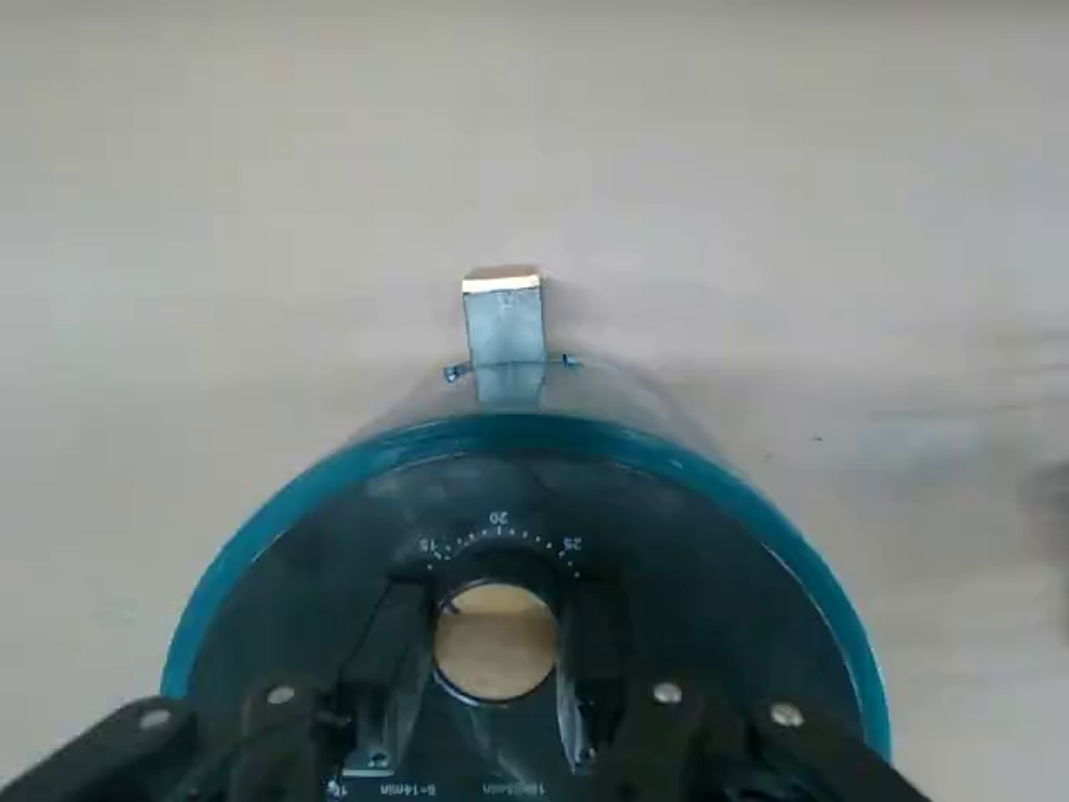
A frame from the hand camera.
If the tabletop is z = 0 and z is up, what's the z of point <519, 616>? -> roughly 28.0 centimetres
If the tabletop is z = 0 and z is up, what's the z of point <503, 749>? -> roughly 26.2 centimetres
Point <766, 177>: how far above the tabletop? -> roughly 0.0 centimetres
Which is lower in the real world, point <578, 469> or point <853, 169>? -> point <853, 169>
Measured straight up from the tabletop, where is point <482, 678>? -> roughly 28.0 centimetres
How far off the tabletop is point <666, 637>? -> roughly 26.0 centimetres
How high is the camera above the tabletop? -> roughly 42.5 centimetres
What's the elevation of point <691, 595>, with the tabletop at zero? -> roughly 25.9 centimetres
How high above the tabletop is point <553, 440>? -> roughly 26.0 centimetres
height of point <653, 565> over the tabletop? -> roughly 26.0 centimetres
